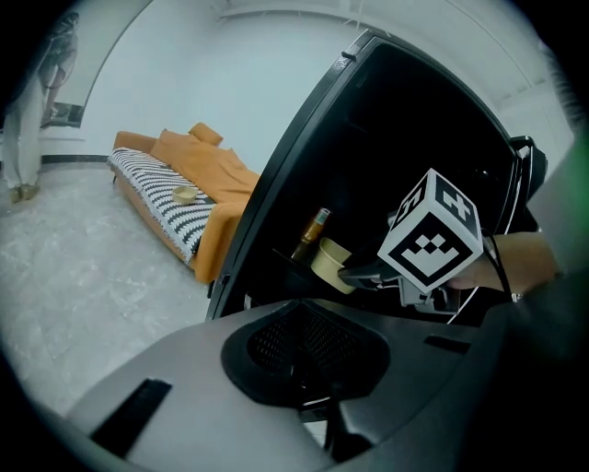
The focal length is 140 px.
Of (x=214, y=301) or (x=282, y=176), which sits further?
(x=214, y=301)

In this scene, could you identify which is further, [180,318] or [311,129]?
[180,318]

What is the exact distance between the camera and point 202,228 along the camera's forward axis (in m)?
0.56

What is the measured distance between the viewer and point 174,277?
0.63 m

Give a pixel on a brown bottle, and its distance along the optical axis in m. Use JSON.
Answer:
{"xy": [312, 235], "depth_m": 0.393}

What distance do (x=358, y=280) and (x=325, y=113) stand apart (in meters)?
0.22

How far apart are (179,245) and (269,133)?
104.1 cm

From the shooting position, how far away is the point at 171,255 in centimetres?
71.4

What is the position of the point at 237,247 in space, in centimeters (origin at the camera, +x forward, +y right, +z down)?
(19.9, -8.8, 2.0)

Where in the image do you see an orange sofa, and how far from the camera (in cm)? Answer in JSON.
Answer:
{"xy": [185, 176], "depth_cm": 92.0}

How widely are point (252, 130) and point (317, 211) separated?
111.5 centimetres

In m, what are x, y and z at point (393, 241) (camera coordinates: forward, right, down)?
(0.105, 0.083, 0.006)

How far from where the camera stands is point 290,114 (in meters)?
0.92

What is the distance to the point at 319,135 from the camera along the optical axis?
0.16m

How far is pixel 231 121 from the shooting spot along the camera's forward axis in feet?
3.29

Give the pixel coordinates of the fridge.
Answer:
(414, 121)

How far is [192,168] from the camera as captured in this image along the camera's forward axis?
2.983ft

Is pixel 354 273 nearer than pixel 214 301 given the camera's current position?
Yes

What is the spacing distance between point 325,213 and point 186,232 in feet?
1.90

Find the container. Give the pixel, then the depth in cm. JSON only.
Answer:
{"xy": [330, 266], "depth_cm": 24.1}

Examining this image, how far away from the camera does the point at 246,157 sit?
1.06 m
